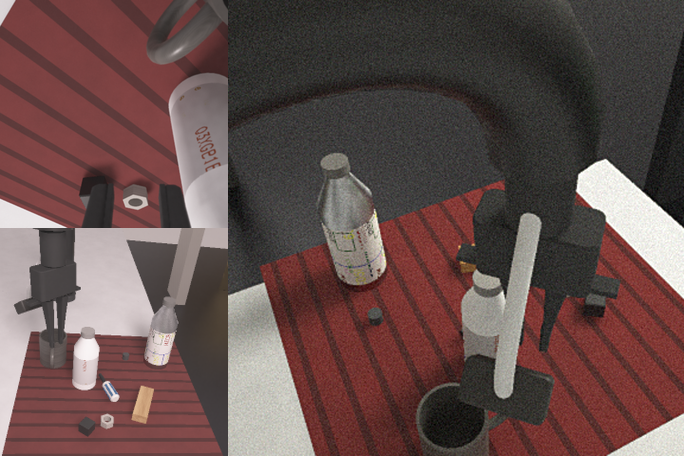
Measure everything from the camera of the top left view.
- left or right for the cube at pixel (88, 186)
- left
- I need the approach-axis distance from the fingertips to the nut. Answer in inches.
- 4.3 in
- Suppose you drive the end effector forward by 1.8 in. Would you still come up short of the cube at pixel (88, 186)?
- yes
- Along the approach axis only, how far from the fingertips to the bottle? Answer in inches.
- 1.1 in
- Quick one: lateral offset from the jaws to the bottle? Answer in inches.
- 1.7 in to the right
